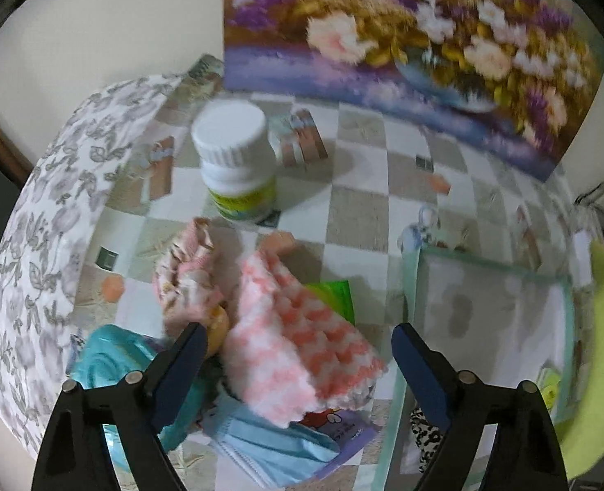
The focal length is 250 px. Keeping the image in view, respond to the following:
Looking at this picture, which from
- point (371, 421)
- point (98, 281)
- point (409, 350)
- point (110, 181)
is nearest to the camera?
point (409, 350)

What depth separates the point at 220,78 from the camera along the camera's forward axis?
32.0cm

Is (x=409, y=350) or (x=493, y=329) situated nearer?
(x=409, y=350)

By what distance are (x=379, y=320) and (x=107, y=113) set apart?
20.15 inches

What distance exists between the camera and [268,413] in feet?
0.417

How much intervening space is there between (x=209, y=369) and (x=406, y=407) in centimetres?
16.8

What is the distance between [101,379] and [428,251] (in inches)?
10.11

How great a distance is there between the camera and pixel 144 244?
0.698ft

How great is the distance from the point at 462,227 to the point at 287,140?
0.222 metres

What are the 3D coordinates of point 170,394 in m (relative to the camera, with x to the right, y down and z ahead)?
(-0.044, 0.050, 0.065)

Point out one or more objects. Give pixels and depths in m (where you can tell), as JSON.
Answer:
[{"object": "leopard scrunchie", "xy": [424, 430]}, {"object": "green packet", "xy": [334, 295], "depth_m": 0.184}, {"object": "teal heart-shaped box", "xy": [106, 365], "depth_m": 0.095}, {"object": "pink-and-white wavy cloth", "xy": [299, 336], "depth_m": 0.146}, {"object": "white-capped bottle", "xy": [233, 160], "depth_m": 0.146}, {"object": "tray", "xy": [490, 266], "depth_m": 0.205}]

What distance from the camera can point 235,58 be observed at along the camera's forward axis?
0.262 m

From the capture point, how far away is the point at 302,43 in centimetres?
24.0

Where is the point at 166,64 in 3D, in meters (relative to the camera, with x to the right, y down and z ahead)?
(-0.248, -0.341, 0.325)

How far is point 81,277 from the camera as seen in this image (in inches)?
7.11

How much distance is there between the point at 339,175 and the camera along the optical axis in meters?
0.254

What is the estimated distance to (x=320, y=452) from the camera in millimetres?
127

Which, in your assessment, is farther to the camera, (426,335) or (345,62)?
(345,62)
